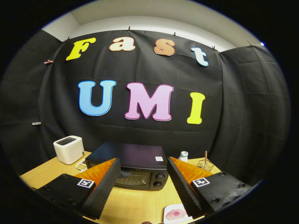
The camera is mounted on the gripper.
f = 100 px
Taking depth into account, the white pop-up toaster near (68,149) and the small white bottle near (183,155) are sixty-four centimetres apart.
The dark toaster oven near (134,168) and the small dish near (81,165) sit about forty centimetres from each other.
The camera sees the dark toaster oven near (134,168) at a depth of thirty centimetres.
The camera is separated from the small dish near (81,165) by forty-two centimetres.
